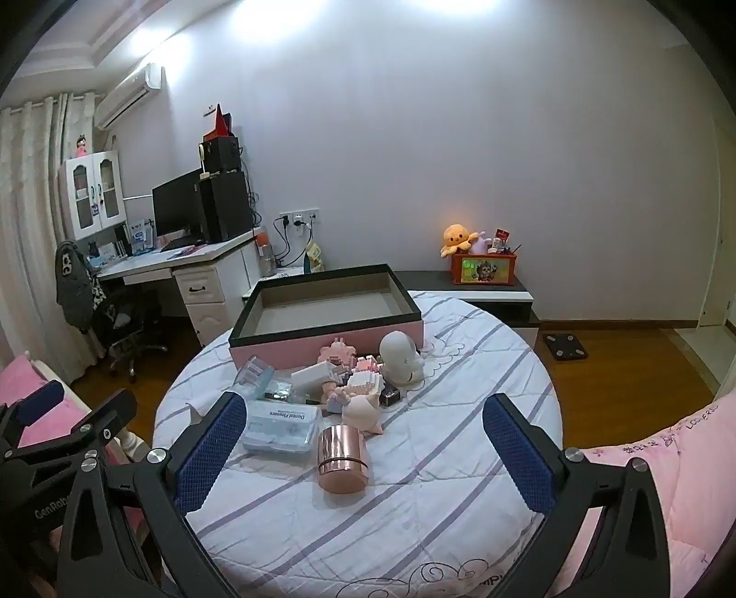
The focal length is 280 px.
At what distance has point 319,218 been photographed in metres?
1.554

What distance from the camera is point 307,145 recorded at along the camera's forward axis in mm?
1360

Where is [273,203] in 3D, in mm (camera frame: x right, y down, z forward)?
(-531, -672, 1549)

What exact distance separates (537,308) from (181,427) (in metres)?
1.847

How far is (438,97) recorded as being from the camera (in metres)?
1.124

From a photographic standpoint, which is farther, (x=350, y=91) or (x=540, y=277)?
(x=540, y=277)

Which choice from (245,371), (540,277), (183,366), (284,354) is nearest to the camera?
(245,371)

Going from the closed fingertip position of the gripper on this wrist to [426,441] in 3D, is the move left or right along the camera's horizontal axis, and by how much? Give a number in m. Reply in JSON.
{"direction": "right", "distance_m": 0.064}

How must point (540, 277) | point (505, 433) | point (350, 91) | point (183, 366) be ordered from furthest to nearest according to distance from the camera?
point (183, 366)
point (540, 277)
point (350, 91)
point (505, 433)

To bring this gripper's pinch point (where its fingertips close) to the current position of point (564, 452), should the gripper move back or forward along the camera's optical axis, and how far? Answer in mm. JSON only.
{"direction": "back", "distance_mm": 68}

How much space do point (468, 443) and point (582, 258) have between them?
1733 millimetres

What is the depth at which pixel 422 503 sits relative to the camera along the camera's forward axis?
0.667 ft

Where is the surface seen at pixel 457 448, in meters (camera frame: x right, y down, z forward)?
(0.094, 0.132, 0.250)

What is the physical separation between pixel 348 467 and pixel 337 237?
1.495 meters

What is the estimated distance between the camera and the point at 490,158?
1.229m

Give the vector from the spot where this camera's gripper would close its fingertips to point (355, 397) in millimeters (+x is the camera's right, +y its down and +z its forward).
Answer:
(-9, 51, 165)

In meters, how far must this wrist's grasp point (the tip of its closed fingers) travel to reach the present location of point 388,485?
0.153

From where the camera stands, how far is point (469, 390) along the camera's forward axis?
321mm

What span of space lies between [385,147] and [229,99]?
1068 millimetres

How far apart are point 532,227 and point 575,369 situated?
84.3 centimetres

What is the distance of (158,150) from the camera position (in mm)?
1445

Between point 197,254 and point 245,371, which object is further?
point 197,254

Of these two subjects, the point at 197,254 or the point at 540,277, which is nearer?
the point at 197,254

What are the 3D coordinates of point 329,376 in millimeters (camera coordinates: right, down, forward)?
(-38, 69, 317)

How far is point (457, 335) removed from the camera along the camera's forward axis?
1.407ft

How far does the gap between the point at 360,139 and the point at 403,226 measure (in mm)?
540

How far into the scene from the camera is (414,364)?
34.4 centimetres
